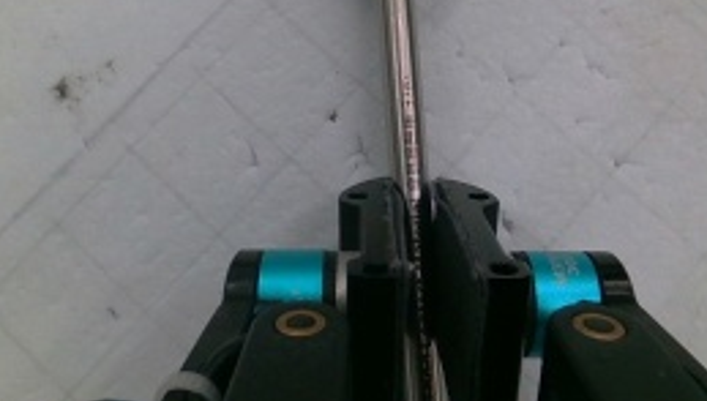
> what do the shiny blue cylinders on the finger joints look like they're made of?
anodized metal, probably aluminium
> Determine whether the thin steel shaft seen at [405, 80] is positioned farther from the camera than point [465, 263]. (yes/no)
Yes
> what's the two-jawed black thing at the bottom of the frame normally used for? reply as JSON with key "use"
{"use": "gripping and holding objects"}
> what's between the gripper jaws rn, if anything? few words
a shiny silver metal rod
